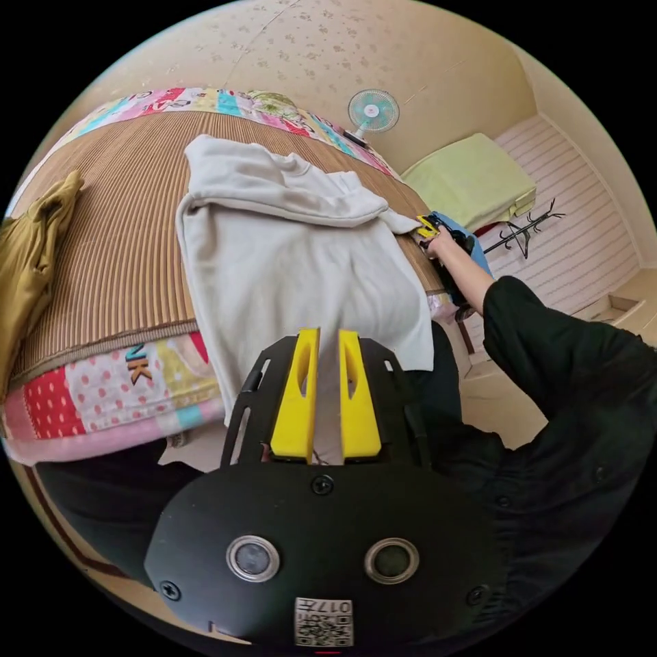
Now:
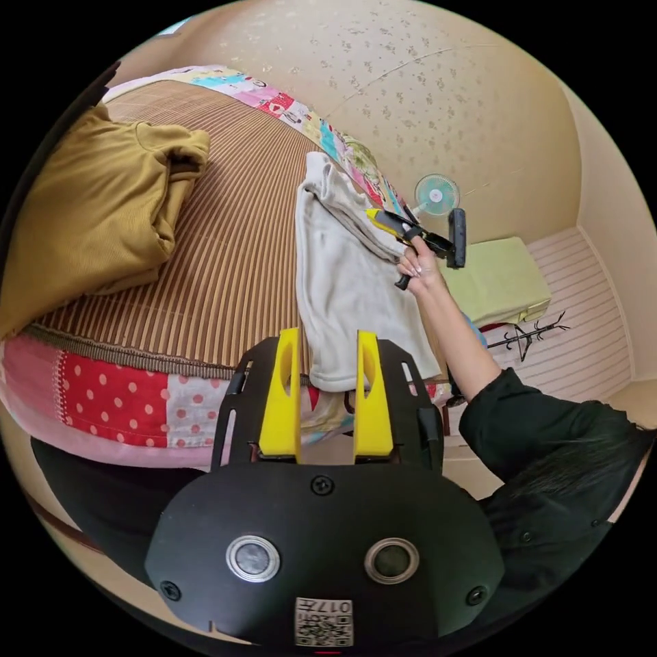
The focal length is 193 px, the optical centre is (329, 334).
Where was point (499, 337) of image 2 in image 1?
[495, 238]
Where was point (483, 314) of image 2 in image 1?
[471, 217]
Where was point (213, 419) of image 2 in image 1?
[105, 396]
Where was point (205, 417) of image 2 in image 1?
[98, 395]
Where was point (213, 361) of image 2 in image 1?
[88, 340]
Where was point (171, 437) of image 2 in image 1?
[86, 423]
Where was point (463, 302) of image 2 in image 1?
[446, 211]
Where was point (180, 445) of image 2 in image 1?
[95, 430]
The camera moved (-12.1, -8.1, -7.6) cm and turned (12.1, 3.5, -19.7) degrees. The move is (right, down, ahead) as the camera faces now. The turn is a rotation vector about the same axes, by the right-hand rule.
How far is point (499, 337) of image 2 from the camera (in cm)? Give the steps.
Same point in image 1: (495, 238)
Lens distortion: too large to triangulate
Estimated depth ~ 173.4 cm
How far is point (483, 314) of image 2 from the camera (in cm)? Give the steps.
Same point in image 1: (471, 217)
Lens distortion: too large to triangulate
Estimated depth ~ 161.8 cm
